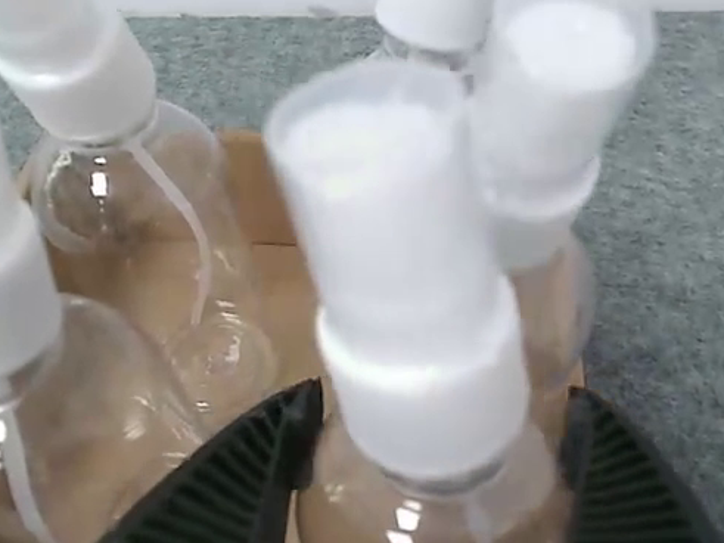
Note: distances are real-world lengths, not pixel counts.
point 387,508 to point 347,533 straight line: 0.009 m
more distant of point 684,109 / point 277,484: Point 684,109
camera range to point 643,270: 0.228 m
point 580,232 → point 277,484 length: 0.172 m
